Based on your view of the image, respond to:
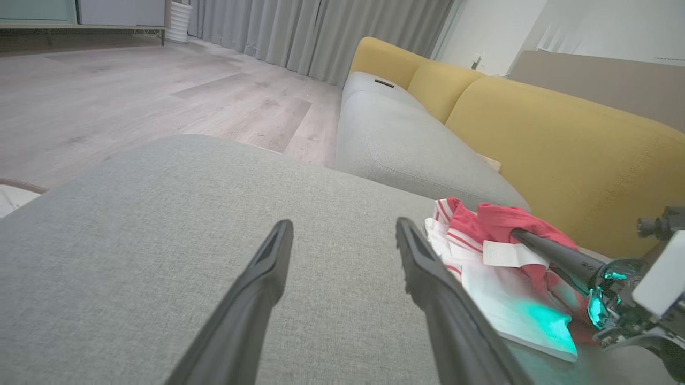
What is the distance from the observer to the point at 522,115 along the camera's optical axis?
1007mm

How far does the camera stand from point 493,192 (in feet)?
2.41

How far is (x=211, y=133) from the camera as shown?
1211 millimetres

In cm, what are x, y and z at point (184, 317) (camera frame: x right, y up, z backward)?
(-10.7, -7.7, -17.4)

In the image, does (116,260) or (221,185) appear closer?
(116,260)

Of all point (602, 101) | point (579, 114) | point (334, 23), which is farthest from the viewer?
point (334, 23)

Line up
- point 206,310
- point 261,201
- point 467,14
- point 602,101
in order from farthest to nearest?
1. point 467,14
2. point 602,101
3. point 261,201
4. point 206,310

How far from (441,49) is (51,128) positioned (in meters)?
3.37

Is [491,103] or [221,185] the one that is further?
[491,103]

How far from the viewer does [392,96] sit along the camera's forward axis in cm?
154.8

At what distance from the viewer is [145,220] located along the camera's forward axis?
234 mm

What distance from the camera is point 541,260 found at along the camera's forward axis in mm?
270

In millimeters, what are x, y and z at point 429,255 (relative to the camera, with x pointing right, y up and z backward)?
(32, -19, -95)

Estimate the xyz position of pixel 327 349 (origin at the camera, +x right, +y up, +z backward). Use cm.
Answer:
(-1.1, -10.5, -18.7)

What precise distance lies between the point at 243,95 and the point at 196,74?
1.400 ft

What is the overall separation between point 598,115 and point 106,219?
1.13 m

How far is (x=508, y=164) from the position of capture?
3.262 feet

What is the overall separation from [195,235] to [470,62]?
2635mm

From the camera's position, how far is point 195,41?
9.810 ft

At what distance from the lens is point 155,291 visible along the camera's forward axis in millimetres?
183

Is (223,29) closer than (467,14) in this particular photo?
No

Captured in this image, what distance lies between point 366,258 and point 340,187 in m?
0.15

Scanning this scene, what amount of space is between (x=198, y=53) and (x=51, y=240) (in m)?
3.02
